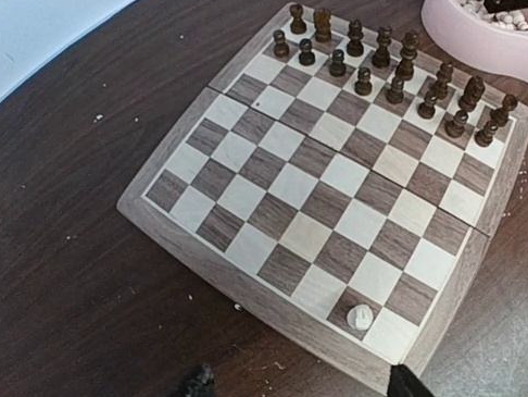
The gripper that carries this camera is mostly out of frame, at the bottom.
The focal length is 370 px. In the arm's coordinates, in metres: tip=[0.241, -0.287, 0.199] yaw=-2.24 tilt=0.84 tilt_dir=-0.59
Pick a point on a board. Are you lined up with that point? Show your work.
Board: pixel (317, 201)
Going straight down, the gripper lands at: (321, 361)
Gap right in the picture ≈ -0.001 m
Gap up in the picture ≈ 0.120 m
Picture right, in the arm's axes = (cos(yaw), sin(yaw)) = (cos(-2.24), sin(-2.24)) = (-0.620, -0.784)
Picture up, in the arm's axes = (-sin(yaw), cos(yaw)) = (0.784, -0.620)
Move = gap right * picture right + gap up * picture up = -0.001 * (-0.620, -0.784) + 0.120 * (0.784, -0.620) = (0.095, -0.074) m
Goal = tip + move = (0.241, -0.287) + (0.095, -0.074) = (0.336, -0.361) m
Length of the move = sqrt(0.095^2 + (-0.074)^2) = 0.120 m
Lined up (within 0.02 m)? 0.120 >= 0.02, so no
